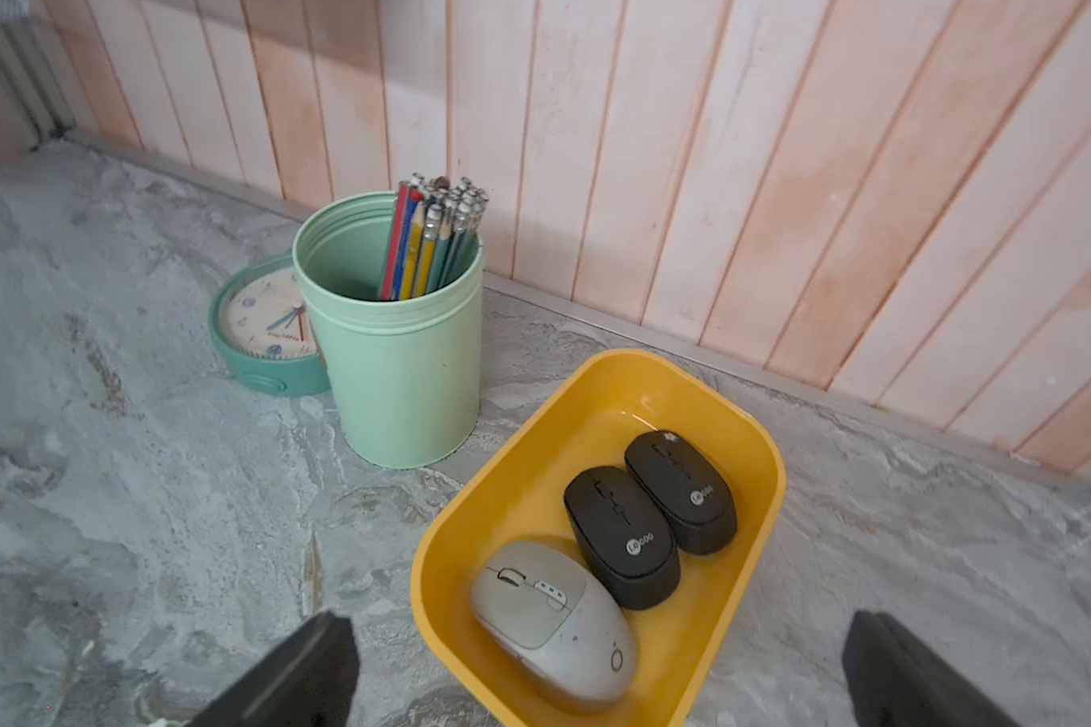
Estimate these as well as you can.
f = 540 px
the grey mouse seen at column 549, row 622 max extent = 0.109 metres
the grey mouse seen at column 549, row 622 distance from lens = 0.306 metres
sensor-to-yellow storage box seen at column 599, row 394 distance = 0.435 metres
